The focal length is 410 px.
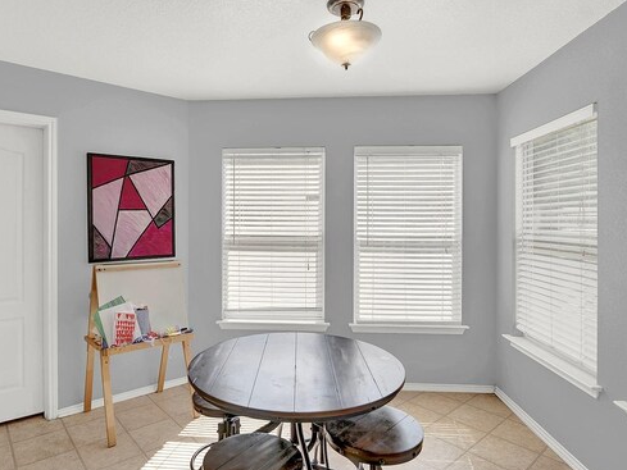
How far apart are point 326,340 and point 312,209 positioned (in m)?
1.44

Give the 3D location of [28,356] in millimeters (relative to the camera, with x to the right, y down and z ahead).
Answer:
(-2074, 888, 2797)

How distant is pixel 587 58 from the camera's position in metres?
2.45

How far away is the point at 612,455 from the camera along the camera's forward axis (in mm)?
2241

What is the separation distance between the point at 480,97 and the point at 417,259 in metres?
1.44

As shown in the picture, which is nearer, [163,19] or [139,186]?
[163,19]

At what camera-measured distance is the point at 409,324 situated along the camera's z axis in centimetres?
355

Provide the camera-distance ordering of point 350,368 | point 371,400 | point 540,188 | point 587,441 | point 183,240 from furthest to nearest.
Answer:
1. point 183,240
2. point 540,188
3. point 587,441
4. point 350,368
5. point 371,400

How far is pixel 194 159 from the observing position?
11.7ft

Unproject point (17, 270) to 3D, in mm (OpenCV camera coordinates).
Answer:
(-2114, 257, 2739)

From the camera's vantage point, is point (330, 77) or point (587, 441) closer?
point (587, 441)

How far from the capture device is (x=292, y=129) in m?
3.55

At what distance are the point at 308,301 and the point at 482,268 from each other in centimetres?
150

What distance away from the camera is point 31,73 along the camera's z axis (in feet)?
8.98

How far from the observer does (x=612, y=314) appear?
7.44 ft

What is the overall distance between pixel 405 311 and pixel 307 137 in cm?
173

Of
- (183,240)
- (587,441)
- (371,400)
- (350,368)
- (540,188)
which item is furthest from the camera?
(183,240)

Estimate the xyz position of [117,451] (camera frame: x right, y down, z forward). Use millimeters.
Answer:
(-1242, 1372, 2469)

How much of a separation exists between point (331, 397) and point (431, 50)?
221 centimetres

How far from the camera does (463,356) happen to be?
11.8ft

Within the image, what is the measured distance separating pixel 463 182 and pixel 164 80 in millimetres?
2559

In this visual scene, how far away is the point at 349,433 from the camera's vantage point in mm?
1772

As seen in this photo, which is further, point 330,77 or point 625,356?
point 330,77
